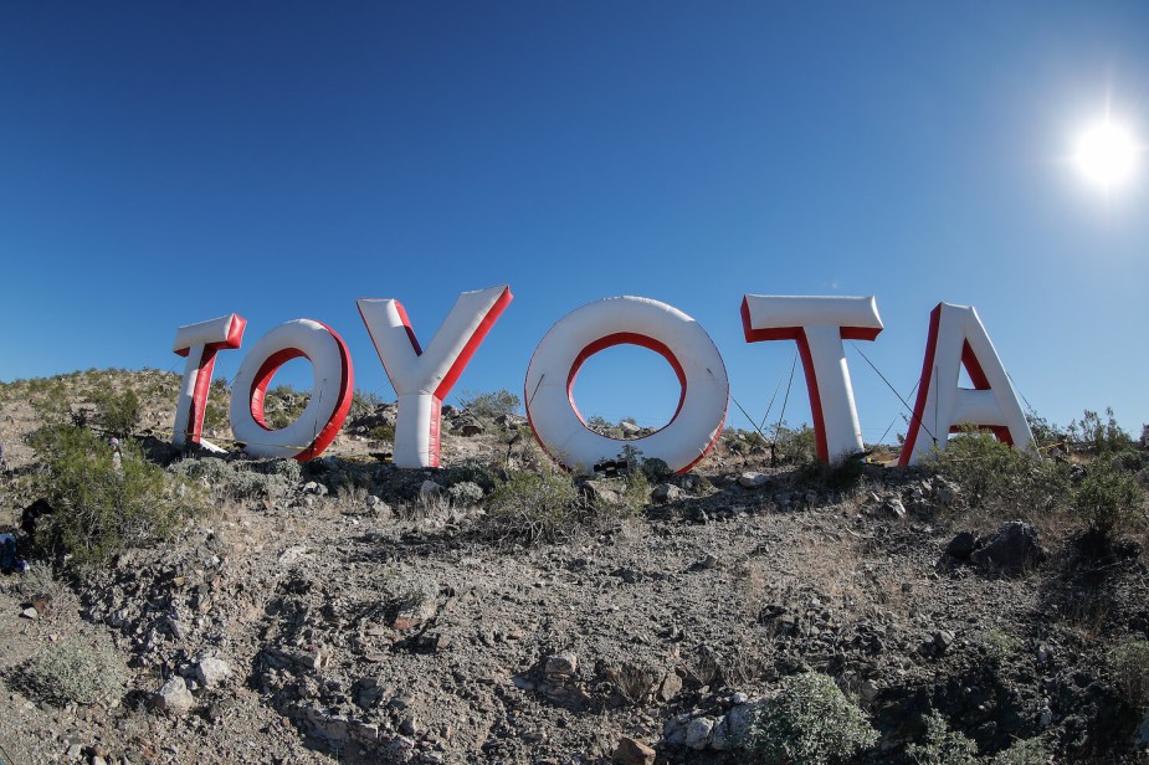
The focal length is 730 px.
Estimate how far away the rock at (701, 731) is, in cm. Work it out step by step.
Edges: (699, 716), (699, 750)
Physical size ≈ 21.8 cm
Size in the image = 750 − 716 = 34 px
Depth = focal length × physical size / size in the image = 730 × 21.8 / 34 = 468.1 cm
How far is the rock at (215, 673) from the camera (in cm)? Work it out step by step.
Edges: (195, 671), (231, 671)
Physical size ≈ 28.3 cm
Size in the image = 231 − 195 = 36 px
Depth = focal length × physical size / size in the image = 730 × 28.3 / 36 = 573.9 cm
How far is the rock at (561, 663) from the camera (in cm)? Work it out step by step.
Edges: (544, 664), (578, 664)
Physical size ≈ 25.6 cm
Size in the image = 578 − 544 = 34 px
Depth = focal length × physical size / size in the image = 730 × 25.6 / 34 = 549.6 cm
